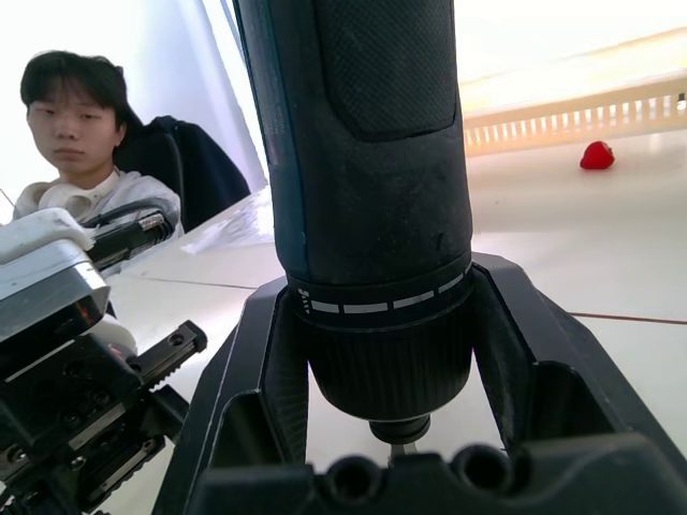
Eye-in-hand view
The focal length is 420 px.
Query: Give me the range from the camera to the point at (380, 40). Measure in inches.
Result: 2.4in
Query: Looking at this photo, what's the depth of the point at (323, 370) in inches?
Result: 3.3in
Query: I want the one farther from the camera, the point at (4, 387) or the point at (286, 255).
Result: The point at (4, 387)
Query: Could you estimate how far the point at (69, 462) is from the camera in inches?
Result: 5.0in
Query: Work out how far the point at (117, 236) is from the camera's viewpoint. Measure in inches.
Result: 4.9in
